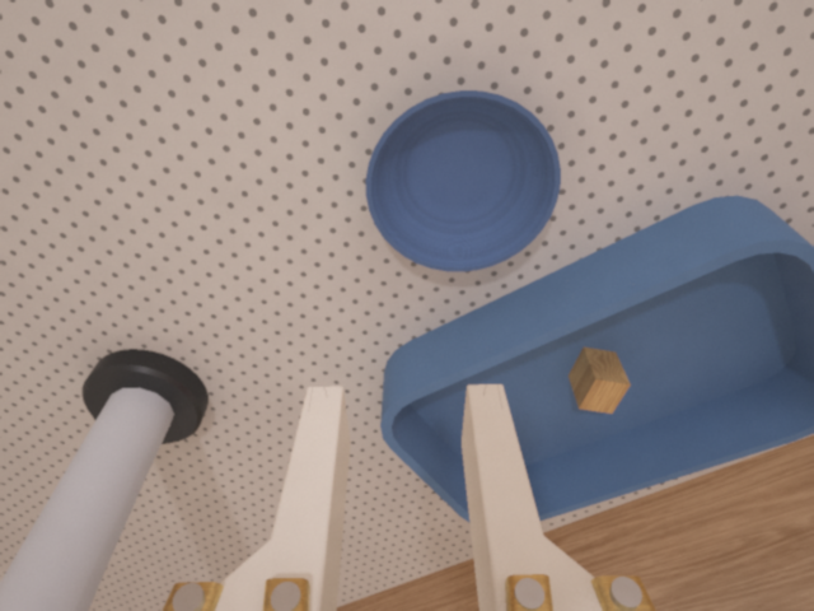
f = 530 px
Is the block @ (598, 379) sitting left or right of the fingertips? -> right
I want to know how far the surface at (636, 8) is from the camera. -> 26.2cm
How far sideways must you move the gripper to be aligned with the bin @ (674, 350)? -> 20.0cm to the right
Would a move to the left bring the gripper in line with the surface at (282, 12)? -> yes
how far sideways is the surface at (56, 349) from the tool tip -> 26.1cm to the left
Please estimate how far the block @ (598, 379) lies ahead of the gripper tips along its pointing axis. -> 16.5cm
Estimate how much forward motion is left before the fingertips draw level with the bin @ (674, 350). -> 19.7cm
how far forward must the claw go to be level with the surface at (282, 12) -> 21.7cm
